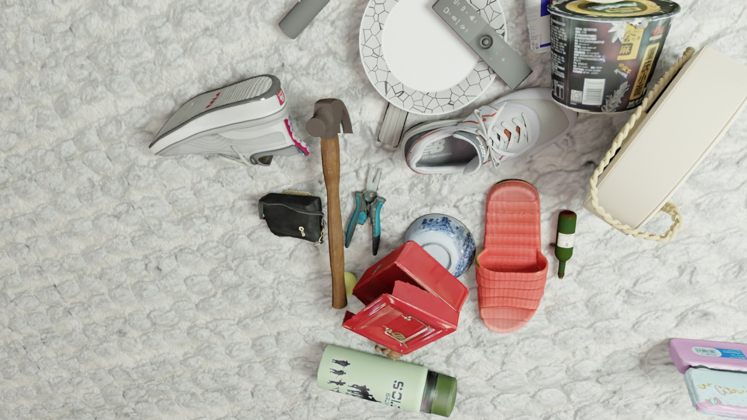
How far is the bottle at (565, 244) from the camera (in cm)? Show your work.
Edges: (568, 209), (560, 278)
Physical size parallel to the image plane ≈ 10.0 cm
Size in pixels = √((568 − 560)² + (278 − 209)²) = 69 px
Focal length ≈ 540 px
Distance from the camera = focal length × physical size ÷ size in pixels = 540 × 10.0 ÷ 69 = 78.3 cm
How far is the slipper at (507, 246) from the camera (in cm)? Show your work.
Edges: (511, 179), (511, 331)
Physical size parallel to the image plane ≈ 22.3 cm
Size in pixels = 331 − 179 = 152 px
Distance from the camera = focal length × physical size ÷ size in pixels = 540 × 22.3 ÷ 152 = 79.2 cm
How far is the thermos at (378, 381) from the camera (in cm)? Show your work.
Edges: (319, 364), (455, 398)
Physical size parallel to the image plane ≈ 23.9 cm
Size in pixels = √((455 − 319)² + (398 − 364)²) = 140 px
Distance from the camera = focal length × physical size ÷ size in pixels = 540 × 23.9 ÷ 140 = 92.2 cm
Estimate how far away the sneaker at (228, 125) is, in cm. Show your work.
Edges: (148, 146), (288, 109)
Physical size parallel to the image plane ≈ 21.7 cm
Size in pixels = √((288 − 148)² + (146 − 109)²) = 145 px
Distance from the camera = focal length × physical size ÷ size in pixels = 540 × 21.7 ÷ 145 = 80.8 cm
